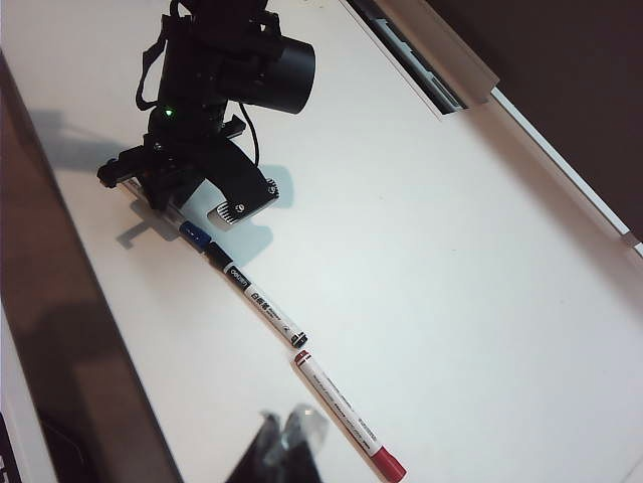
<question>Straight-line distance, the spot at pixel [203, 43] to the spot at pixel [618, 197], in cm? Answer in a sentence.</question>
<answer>The straight-line distance between the spot at pixel [203, 43] and the spot at pixel [618, 197] is 64.4 cm.</answer>
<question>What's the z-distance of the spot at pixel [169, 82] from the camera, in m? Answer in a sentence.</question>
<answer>The estimated depth of the spot at pixel [169, 82] from the camera is 0.376 m.</answer>
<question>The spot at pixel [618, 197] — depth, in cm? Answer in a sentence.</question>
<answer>The spot at pixel [618, 197] sits 69.6 cm from the camera.</answer>
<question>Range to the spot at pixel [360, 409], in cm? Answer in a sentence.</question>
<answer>The spot at pixel [360, 409] sits 45.0 cm from the camera.</answer>
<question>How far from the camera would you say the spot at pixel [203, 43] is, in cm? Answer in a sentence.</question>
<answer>Measured from the camera, the spot at pixel [203, 43] is 34.5 cm away.</answer>
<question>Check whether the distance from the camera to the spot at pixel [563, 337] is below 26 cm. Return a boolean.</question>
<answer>False</answer>
